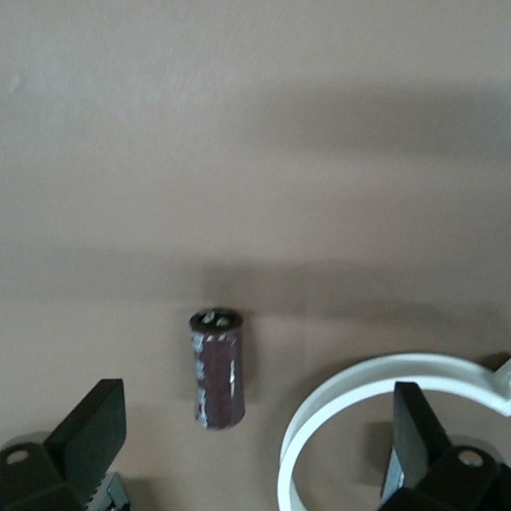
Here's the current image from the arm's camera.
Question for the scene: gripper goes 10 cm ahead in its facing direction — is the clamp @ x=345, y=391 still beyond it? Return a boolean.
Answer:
False
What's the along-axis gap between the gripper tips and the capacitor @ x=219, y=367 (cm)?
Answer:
7.8 cm
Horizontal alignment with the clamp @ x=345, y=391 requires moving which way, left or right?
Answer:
Right
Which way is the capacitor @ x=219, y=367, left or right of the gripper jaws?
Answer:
Left
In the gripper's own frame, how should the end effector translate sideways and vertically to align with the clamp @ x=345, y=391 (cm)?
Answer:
4.2 cm to the right; 3.3 cm down
